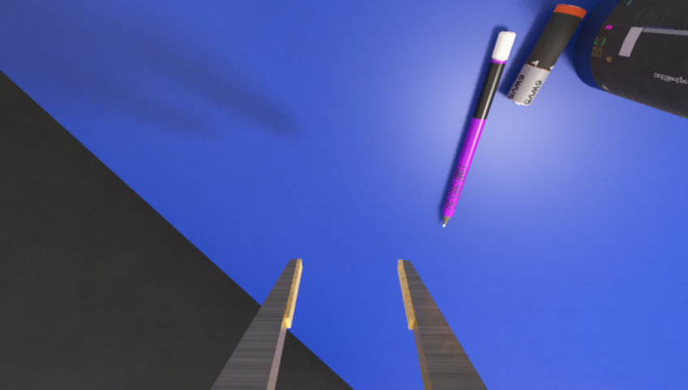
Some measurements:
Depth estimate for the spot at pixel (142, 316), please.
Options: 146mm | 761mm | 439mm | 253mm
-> 439mm
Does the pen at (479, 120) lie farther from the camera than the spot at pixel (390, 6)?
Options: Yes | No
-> Yes
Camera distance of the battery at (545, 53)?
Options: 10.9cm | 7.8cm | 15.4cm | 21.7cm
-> 15.4cm
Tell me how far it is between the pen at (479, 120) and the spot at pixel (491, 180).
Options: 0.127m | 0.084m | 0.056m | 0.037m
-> 0.056m
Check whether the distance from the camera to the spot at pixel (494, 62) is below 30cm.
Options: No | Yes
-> Yes
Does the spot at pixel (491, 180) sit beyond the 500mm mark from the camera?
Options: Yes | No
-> No
